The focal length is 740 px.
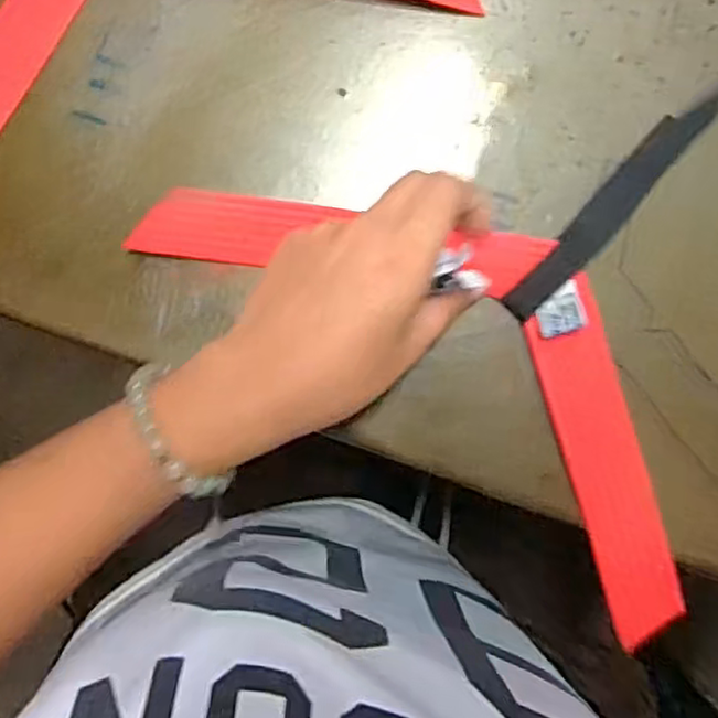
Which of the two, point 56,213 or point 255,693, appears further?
point 56,213

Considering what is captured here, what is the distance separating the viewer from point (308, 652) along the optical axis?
10.53 inches

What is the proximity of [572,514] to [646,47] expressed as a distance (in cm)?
22.6

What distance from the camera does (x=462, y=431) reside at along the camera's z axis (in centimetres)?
36.5

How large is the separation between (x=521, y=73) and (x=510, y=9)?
0.104ft

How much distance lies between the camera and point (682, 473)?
1.209 ft

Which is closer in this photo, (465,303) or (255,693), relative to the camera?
(255,693)

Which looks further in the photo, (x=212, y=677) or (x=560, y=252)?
(x=560, y=252)

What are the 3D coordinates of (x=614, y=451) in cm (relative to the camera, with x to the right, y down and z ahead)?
(11.8, 4.2, 36.0)

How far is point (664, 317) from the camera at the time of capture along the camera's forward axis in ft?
1.193

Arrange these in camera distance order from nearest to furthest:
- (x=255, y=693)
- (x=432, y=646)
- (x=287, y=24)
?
1. (x=255, y=693)
2. (x=432, y=646)
3. (x=287, y=24)

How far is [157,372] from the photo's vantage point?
12.35 inches

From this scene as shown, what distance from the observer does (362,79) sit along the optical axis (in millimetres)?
357

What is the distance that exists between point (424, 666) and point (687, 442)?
170 millimetres

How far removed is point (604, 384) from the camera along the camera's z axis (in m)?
0.355

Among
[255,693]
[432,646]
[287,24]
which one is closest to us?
[255,693]

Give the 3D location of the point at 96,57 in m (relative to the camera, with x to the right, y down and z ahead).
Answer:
(-0.129, -0.148, 0.346)

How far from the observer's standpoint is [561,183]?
35.6 cm

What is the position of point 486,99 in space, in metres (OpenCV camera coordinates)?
(0.063, -0.128, 0.357)

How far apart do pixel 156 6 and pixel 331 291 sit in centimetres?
18.1

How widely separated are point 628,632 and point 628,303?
0.161m

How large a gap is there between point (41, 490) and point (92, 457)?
0.075 feet

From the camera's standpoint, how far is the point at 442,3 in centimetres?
35.4
